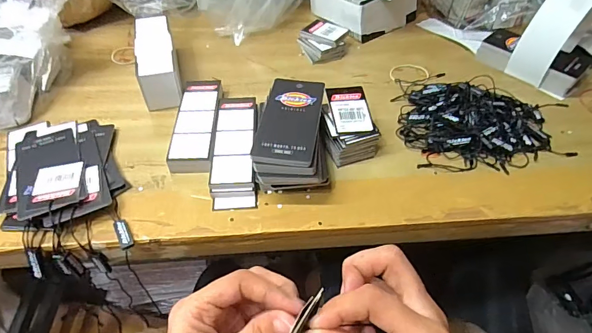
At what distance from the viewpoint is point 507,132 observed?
0.38 m

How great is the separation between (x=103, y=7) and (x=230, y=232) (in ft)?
1.32

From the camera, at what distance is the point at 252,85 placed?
0.45 metres

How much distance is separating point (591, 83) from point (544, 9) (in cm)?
10.7

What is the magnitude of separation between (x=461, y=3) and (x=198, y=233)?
451 millimetres

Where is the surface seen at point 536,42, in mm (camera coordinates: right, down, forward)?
(264, -136, 426)

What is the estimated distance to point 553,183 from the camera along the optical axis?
1.135ft

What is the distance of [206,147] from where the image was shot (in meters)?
0.36

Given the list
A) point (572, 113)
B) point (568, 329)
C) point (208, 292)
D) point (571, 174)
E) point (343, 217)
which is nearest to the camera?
point (208, 292)

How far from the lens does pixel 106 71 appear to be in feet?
1.52

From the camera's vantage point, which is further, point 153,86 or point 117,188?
point 153,86

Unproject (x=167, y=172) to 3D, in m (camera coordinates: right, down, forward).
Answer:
(-0.116, 0.006, 0.351)

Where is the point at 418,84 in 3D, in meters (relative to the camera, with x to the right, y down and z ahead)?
(0.141, -0.094, 0.445)

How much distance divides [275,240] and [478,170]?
0.647 feet

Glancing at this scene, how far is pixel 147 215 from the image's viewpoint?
0.32 m

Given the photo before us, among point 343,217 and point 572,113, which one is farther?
point 572,113

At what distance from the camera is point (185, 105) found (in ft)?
1.29

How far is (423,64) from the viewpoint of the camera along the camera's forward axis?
1.563ft

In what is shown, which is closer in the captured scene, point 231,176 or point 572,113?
point 231,176

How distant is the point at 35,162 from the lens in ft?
1.11

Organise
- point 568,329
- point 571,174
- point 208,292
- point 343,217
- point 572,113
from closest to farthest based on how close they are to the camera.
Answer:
point 208,292
point 343,217
point 571,174
point 572,113
point 568,329

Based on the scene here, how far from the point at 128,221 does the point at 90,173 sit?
0.193 feet

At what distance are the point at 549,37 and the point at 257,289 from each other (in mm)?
413
